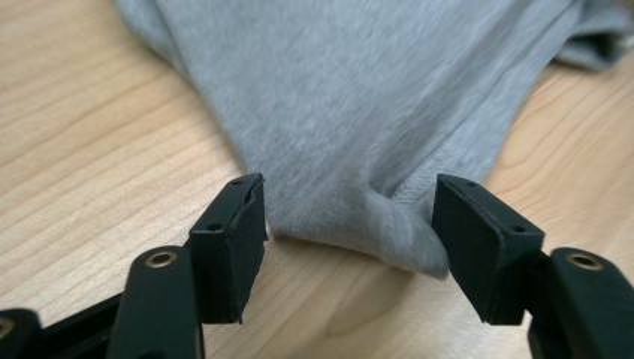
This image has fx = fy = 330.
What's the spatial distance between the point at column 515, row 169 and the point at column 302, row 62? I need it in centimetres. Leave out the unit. 9.8
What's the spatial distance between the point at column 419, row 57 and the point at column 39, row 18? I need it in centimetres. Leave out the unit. 18.1
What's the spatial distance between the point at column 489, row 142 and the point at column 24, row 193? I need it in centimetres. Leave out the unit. 17.2
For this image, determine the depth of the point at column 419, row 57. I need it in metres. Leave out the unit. 0.138
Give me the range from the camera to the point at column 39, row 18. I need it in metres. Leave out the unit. 0.156
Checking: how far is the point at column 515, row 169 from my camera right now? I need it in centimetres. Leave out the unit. 13.4
